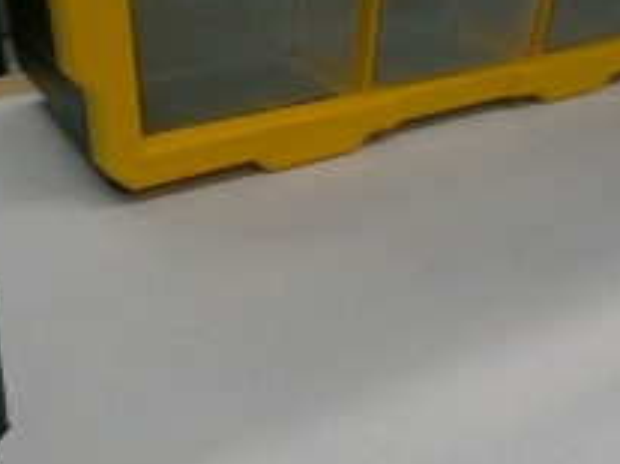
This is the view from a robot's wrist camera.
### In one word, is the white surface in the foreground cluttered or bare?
Bare

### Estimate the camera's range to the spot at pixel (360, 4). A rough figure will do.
about 12 inches

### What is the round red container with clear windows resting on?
It's yellow and boxy, on a white surface.

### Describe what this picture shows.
The lower part of a yellow-framed organizer with clear compartment fronts sits on a plain white surface, with a small dark object at the left edge.

